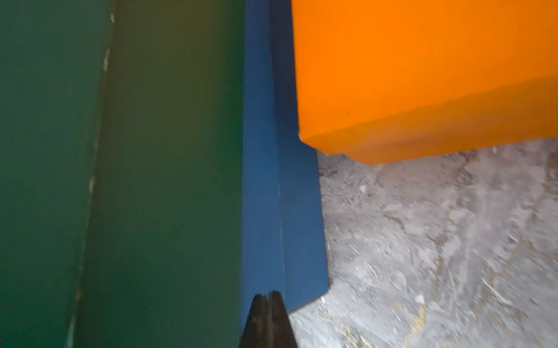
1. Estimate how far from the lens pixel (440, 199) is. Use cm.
about 20.2 centimetres
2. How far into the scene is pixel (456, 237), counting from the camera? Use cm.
about 19.5 centimetres
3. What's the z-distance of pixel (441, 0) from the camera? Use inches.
about 4.3 inches
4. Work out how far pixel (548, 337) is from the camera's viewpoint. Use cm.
about 16.5 centimetres
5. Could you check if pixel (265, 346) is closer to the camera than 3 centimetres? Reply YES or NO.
NO
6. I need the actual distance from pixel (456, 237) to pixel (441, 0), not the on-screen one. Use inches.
about 6.0 inches
